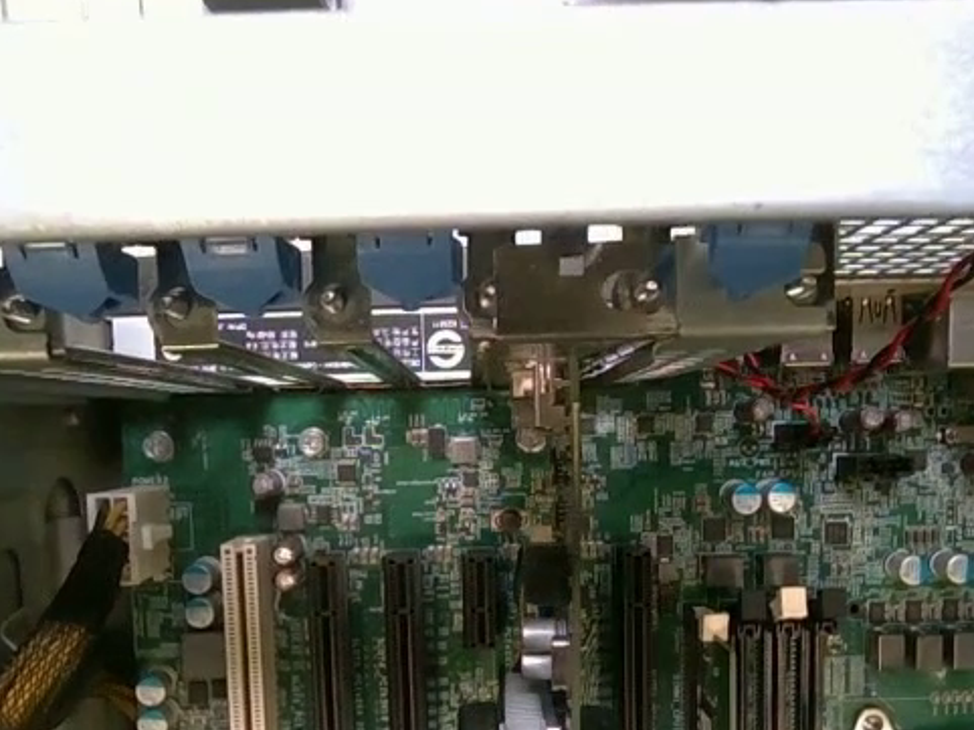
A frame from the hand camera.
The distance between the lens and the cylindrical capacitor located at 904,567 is 210 millimetres.
